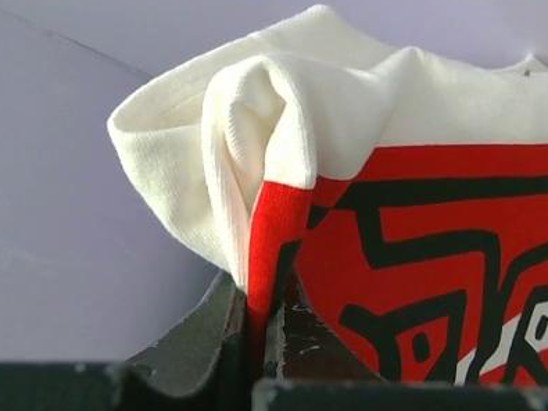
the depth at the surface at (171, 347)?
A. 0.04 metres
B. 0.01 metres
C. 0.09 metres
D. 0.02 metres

C.

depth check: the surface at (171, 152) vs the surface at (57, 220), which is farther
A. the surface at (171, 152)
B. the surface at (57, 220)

B.

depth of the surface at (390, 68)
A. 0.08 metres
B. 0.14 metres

B.

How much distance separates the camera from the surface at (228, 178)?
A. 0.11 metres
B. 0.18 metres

A.

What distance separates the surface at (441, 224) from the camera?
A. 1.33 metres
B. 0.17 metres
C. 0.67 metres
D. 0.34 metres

B.

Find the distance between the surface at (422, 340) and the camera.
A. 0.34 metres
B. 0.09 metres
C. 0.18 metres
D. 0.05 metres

C.

